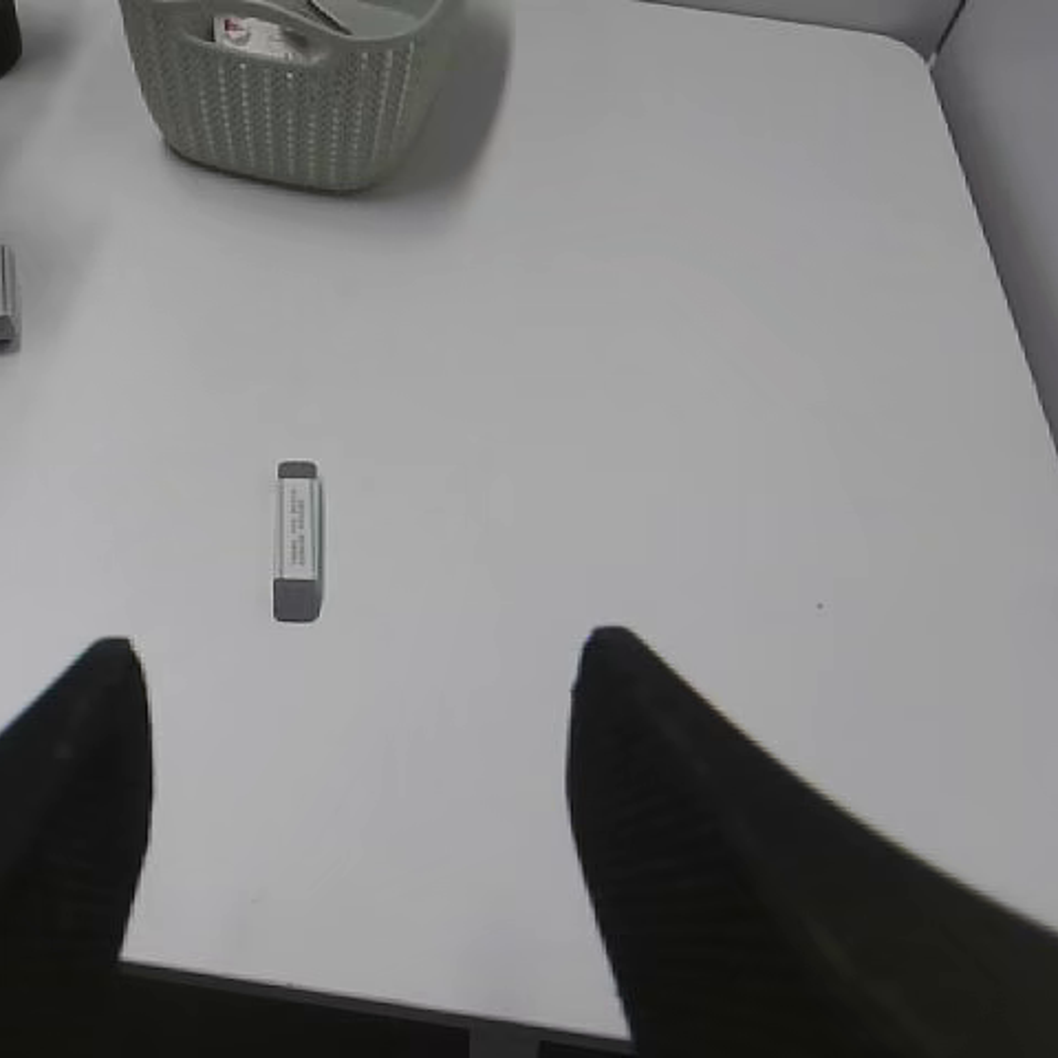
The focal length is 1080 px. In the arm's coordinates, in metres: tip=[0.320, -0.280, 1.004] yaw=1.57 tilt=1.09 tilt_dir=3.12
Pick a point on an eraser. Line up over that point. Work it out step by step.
Eraser: pixel (298, 583)
Going straight down, the gripper lands: below the image
Error right in the image ≈ -0.011 m
Error up in the image ≈ 0.155 m
Image right, in the arm's axes = (cos(yaw), sin(yaw)) = (cos(1.57), sin(1.57)) = (0.001, 1.000)
Image up, in the arm's axes = (-sin(yaw), cos(yaw)) = (-1.000, 0.001)
Move = error right · image right + error up · image up = -0.011 · (0.001, 1.000) + 0.155 · (-1.000, 0.001) = (-0.155, -0.011) m
Target = tip + move = (0.320, -0.280) + (-0.155, -0.011) = (0.165, -0.291) m
Distance to move = √((-0.155)² + (-0.011)²) = 0.155 m
Lined up before the move (within 0.02 m)? 0.155 ≥ 0.02, so no
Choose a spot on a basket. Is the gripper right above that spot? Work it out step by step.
Basket: pixel (327, 122)
Going straight down, the gripper lands: below the image
Error right in the image ≈ -0.004 m
Error up in the image ≈ 0.374 m
Image right, in the arm's axes = (cos(yaw), sin(yaw)) = (cos(1.57), sin(1.57)) = (0.001, 1.000)
Image up, in the arm's axes = (-sin(yaw), cos(yaw)) = (-1.000, 0.001)
Move = error right · image right + error up · image up = -0.004 · (0.001, 1.000) + 0.374 · (-1.000, 0.001) = (-0.374, -0.004) m
Target = tip + move = (0.320, -0.280) + (-0.374, -0.004) = (-0.054, -0.284) m
Distance to move = √((-0.374)² + (-0.004)²) = 0.374 m
Lined up (within 0.02 m)? 0.374 ≥ 0.02, so no
